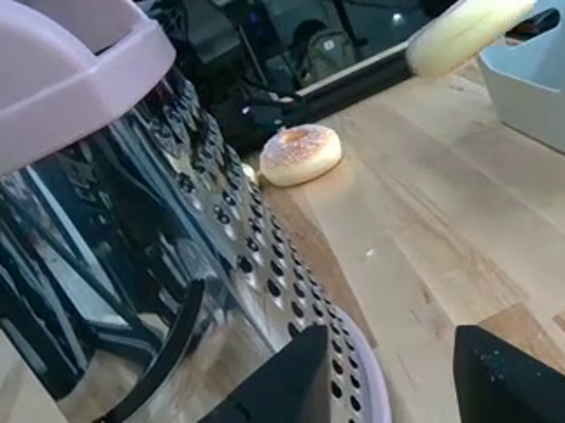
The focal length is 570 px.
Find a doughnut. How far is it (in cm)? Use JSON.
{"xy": [299, 154], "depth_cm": 57.7}
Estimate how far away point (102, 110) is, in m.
0.157
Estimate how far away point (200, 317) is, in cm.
18.7
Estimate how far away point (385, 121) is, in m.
0.632
